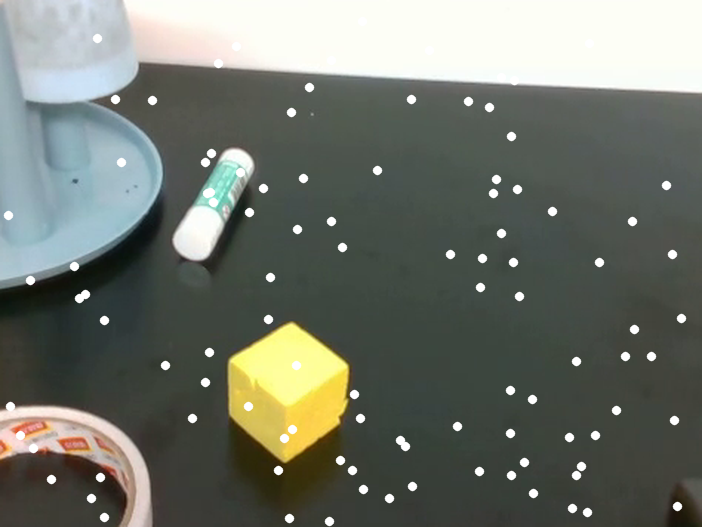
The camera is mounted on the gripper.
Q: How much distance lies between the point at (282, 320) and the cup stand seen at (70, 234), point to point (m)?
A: 0.118 m
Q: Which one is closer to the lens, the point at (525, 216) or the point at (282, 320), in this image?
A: the point at (282, 320)
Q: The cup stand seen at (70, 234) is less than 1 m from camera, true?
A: yes
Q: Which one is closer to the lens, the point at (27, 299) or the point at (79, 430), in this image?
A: the point at (79, 430)
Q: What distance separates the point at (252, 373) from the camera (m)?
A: 0.345 m
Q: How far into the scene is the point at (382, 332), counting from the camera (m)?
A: 0.417 m
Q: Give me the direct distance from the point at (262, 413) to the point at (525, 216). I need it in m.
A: 0.221 m
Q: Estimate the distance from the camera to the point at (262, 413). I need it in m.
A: 0.347 m
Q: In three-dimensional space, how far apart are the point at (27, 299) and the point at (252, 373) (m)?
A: 0.131 m
